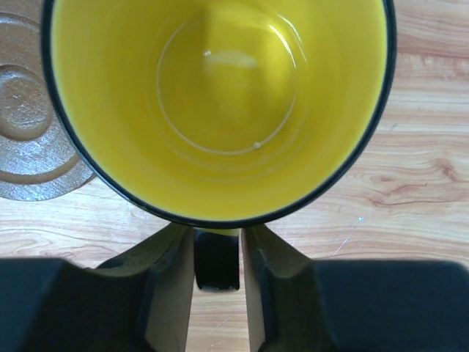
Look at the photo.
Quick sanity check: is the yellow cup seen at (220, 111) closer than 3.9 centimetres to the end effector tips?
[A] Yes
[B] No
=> B
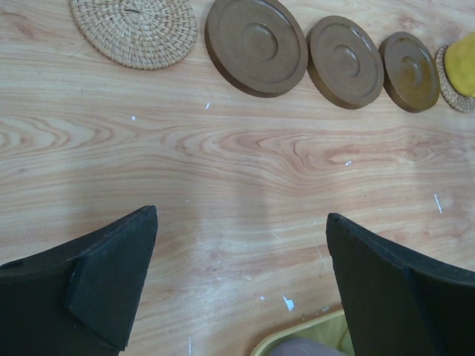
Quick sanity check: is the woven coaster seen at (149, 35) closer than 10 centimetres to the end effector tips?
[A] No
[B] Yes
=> A
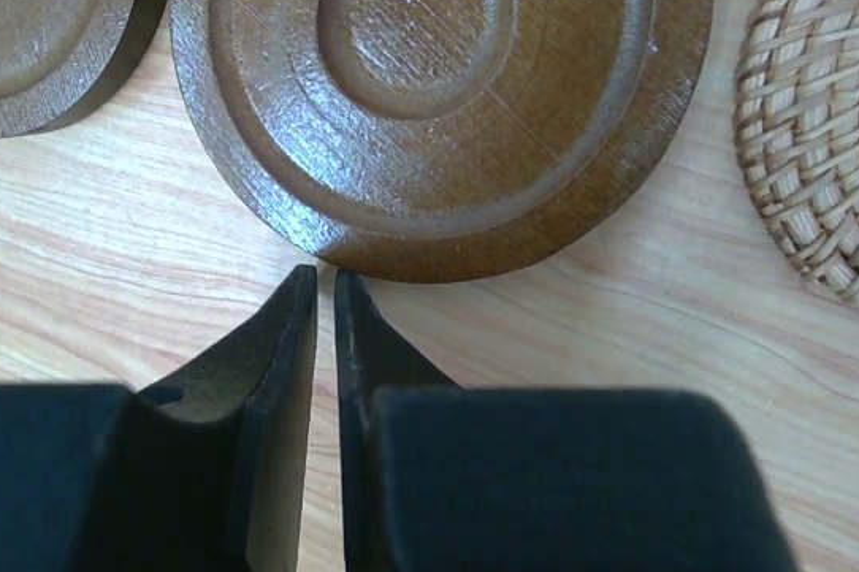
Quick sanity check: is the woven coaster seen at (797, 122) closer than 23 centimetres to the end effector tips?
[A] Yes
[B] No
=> A
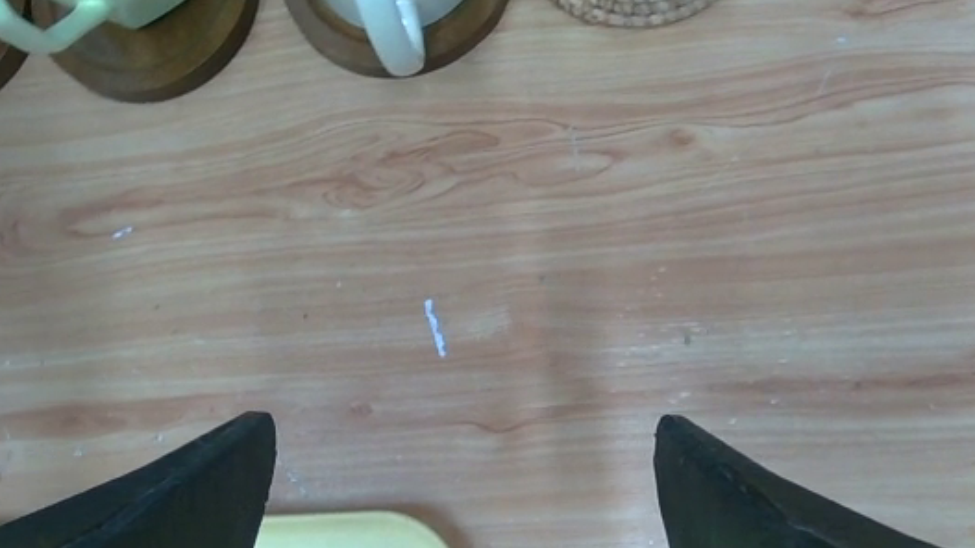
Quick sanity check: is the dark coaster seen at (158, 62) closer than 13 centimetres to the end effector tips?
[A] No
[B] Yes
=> A
